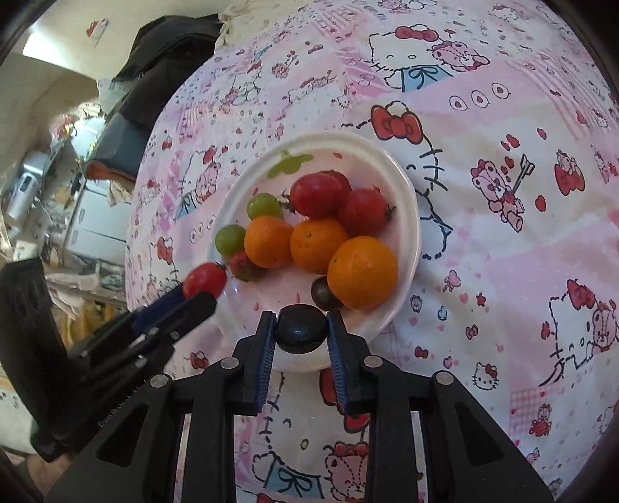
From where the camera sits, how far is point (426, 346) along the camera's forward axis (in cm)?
12.1

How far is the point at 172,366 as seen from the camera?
9.92 inches

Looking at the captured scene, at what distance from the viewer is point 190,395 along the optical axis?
0.210ft

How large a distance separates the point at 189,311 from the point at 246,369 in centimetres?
8.1

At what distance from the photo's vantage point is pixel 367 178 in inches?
6.65

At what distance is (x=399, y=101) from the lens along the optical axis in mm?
147

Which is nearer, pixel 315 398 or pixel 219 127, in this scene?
pixel 315 398

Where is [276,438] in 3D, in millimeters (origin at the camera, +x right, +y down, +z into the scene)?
(-18, 142, 148)

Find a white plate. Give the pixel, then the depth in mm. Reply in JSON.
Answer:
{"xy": [406, 201], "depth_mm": 136}

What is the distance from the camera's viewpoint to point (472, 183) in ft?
0.391

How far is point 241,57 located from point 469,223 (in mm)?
621

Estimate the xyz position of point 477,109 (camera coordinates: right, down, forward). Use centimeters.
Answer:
(13.0, -10.8, 11.2)

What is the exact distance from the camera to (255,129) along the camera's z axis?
10.42 inches

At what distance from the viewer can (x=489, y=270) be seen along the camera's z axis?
0.343 feet

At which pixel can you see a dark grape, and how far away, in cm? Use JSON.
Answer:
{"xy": [300, 329], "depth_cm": 11.0}

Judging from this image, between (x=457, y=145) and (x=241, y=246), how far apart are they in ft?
0.643

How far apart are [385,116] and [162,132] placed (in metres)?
0.443

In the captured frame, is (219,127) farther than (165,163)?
No

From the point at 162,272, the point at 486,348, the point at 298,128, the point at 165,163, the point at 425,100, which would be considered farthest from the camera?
the point at 165,163
